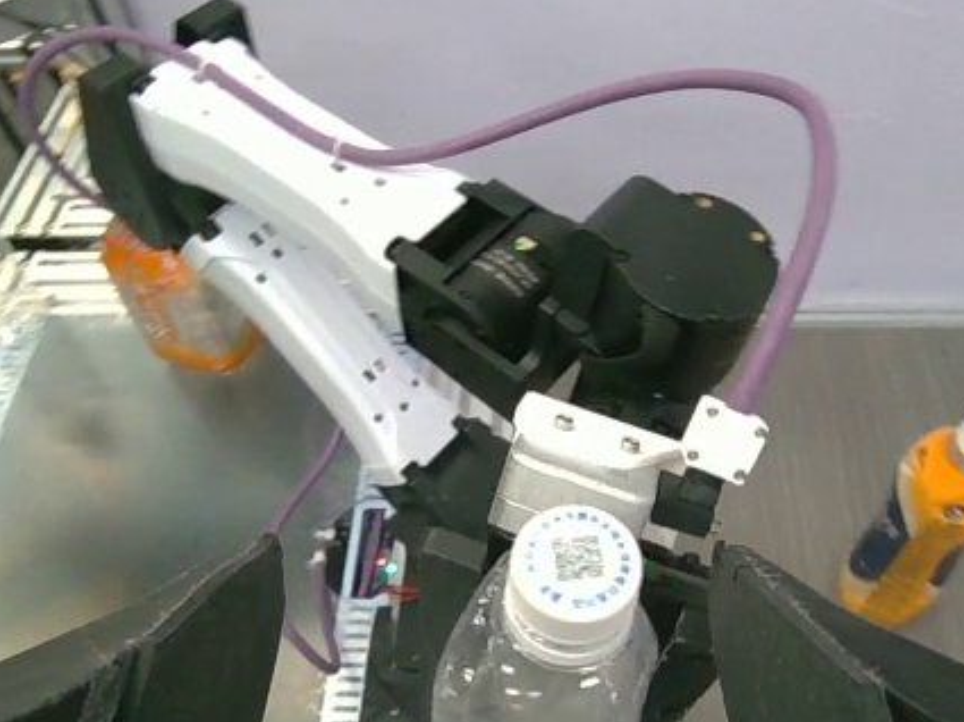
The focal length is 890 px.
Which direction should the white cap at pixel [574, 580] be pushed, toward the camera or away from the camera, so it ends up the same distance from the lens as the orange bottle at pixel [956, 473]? away from the camera
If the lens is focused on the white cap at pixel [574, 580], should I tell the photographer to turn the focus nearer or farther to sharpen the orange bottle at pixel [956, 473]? farther
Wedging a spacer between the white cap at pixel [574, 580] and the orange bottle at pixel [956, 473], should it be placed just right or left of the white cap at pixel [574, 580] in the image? right
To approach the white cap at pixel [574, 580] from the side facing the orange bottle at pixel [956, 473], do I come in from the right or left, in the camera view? right
